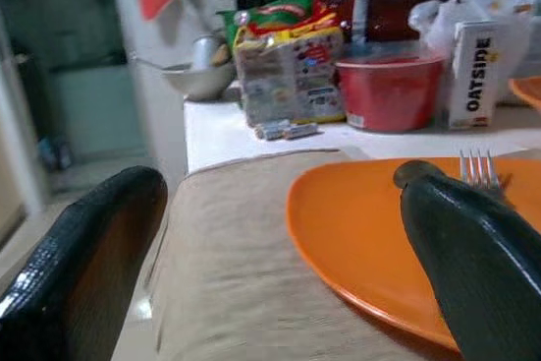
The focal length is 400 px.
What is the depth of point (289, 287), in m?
0.21
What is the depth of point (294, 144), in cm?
47.3
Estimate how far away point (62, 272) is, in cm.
6.1
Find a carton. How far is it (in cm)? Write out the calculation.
Position in the image: (479, 73)
Opposite edges: (470, 127), (480, 21)
Size in the image = √((480 − 470)² + (127 − 21)²) = 106 px
Real size ≈ 11.4 cm
Distance = focal length × real size ÷ size in the image = 400 × 11.4 ÷ 106 = 43.0 cm
